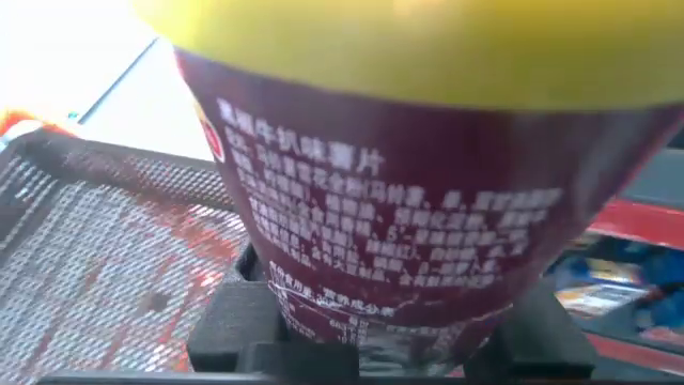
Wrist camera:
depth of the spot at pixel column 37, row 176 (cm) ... 44.6
